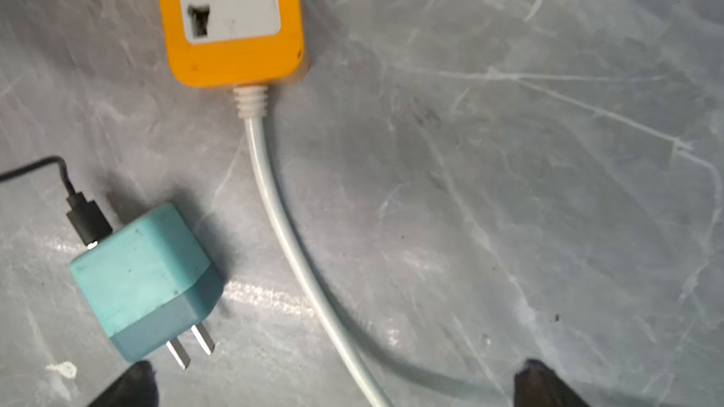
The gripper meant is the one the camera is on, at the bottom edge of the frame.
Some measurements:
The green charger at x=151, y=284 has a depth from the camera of 154 mm.
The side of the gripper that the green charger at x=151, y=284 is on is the left.
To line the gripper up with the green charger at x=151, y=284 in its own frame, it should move 73 mm to the left and 22 mm down.
